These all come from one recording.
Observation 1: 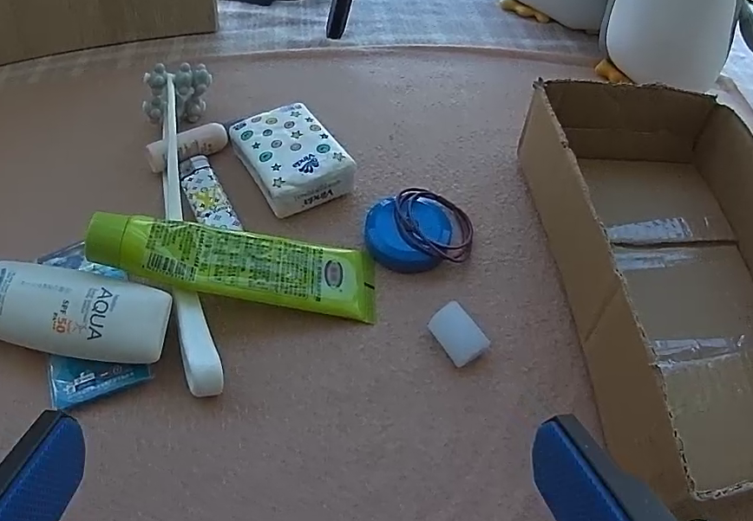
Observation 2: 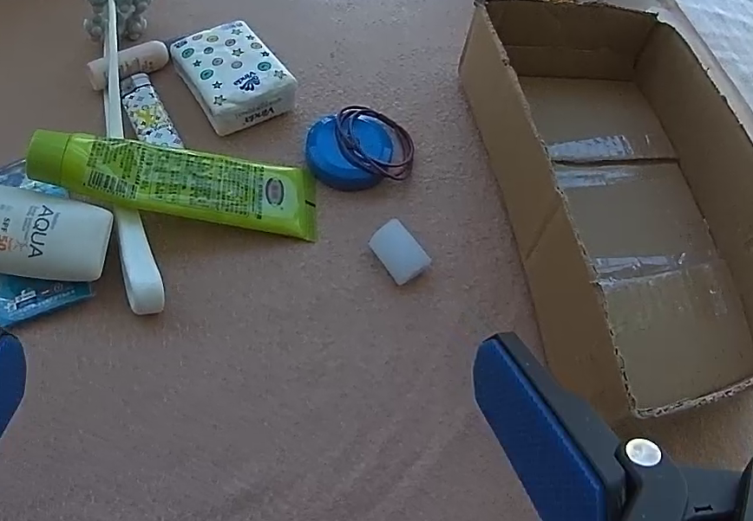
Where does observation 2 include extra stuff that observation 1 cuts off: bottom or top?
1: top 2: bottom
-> 2
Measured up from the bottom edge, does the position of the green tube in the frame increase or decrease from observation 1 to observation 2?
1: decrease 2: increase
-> 2
